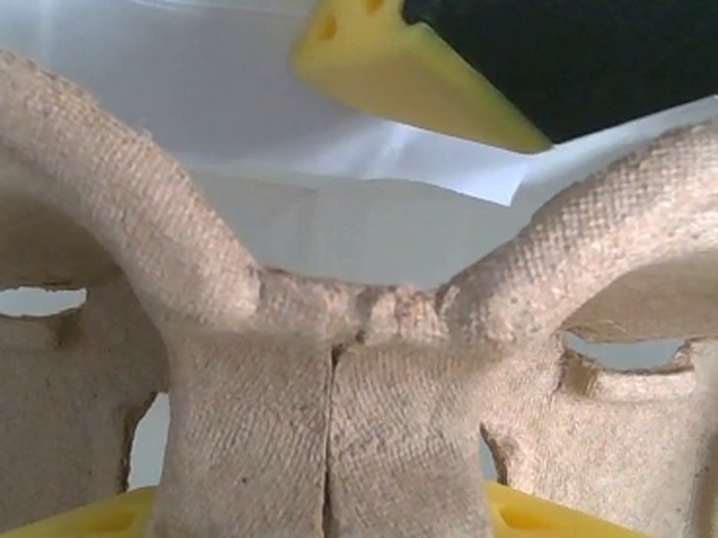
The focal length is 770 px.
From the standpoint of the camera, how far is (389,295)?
63 mm

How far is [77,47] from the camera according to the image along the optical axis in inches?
4.39

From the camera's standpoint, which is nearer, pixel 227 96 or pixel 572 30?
pixel 572 30

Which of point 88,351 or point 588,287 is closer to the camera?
point 588,287

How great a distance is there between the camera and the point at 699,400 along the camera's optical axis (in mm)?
112

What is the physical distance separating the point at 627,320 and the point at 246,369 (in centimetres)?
4.9

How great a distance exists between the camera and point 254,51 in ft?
0.40

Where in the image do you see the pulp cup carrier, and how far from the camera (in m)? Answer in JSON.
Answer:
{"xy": [254, 297], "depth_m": 0.062}

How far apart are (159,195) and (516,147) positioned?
0.07 m

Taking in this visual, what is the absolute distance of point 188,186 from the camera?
0.204 ft

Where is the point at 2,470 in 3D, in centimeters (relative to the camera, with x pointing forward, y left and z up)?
(10.1, 4.8, -2.7)

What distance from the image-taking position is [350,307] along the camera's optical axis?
0.206 ft

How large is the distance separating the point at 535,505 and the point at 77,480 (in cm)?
5.8

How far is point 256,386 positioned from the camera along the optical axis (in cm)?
6.4

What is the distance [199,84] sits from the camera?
0.12m

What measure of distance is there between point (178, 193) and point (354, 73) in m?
0.06

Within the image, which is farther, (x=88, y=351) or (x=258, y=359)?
(x=88, y=351)

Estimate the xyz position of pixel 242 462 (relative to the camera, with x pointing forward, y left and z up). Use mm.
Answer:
(63, 10, -16)
